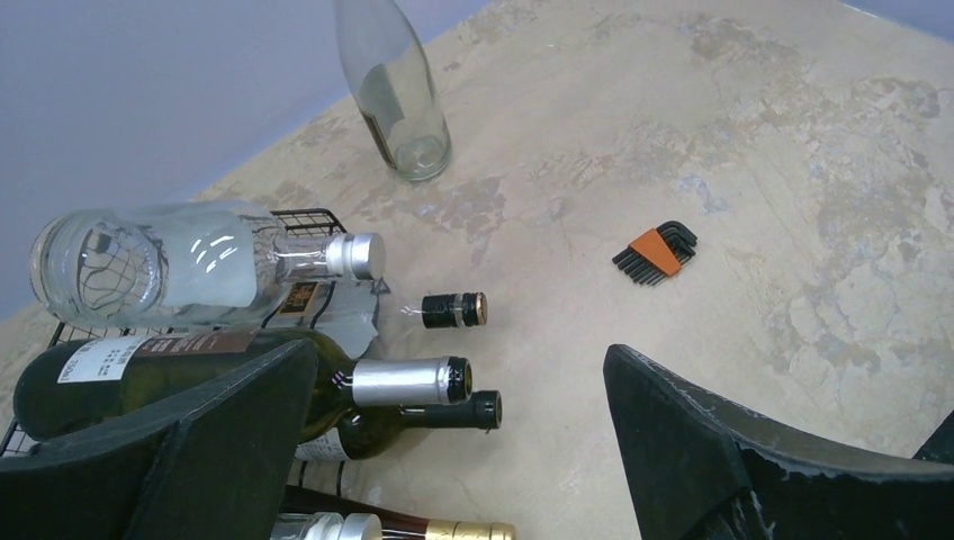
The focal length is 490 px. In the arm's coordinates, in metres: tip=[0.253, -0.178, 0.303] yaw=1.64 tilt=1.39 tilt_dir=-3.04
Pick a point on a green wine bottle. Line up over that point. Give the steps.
Green wine bottle: at (93, 379)
Spot straight below the gripper: (534, 487)
Offset right in the image ≈ -0.257 m
Offset up in the image ≈ 0.041 m
Image right, in the arm's axes = (cos(yaw), sin(yaw)) = (cos(1.64), sin(1.64)) = (-0.069, 0.998)
Image up, in the arm's axes = (-sin(yaw), cos(yaw)) = (-0.998, -0.069)
Move = offset right * image right + offset up * image up = -0.257 * (-0.069, 0.998) + 0.041 * (-0.998, -0.069) = (-0.023, -0.259) m
New position = tip + move = (0.253, -0.178) + (-0.023, -0.259) = (0.230, -0.437) m
Length of the move = sqrt((-0.023)^2 + (-0.259)^2) = 0.260 m
Already lined up (within 0.02 m)? 0.260 >= 0.02, so no
